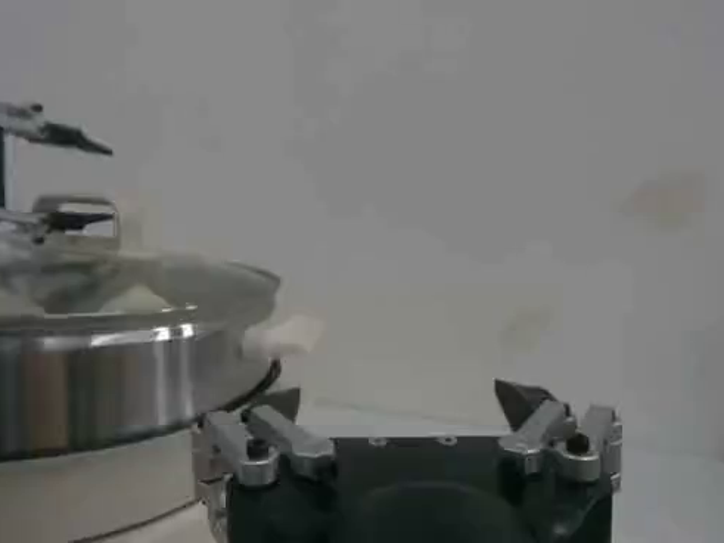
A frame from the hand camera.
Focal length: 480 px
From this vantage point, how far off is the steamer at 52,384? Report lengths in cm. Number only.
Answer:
24.2
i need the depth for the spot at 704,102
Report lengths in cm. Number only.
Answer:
55.2
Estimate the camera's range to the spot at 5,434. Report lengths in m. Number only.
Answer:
0.238
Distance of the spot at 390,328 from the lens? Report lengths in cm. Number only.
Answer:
66.9
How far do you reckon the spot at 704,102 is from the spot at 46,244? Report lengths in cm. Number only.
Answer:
68.1
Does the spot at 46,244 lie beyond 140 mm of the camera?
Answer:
yes
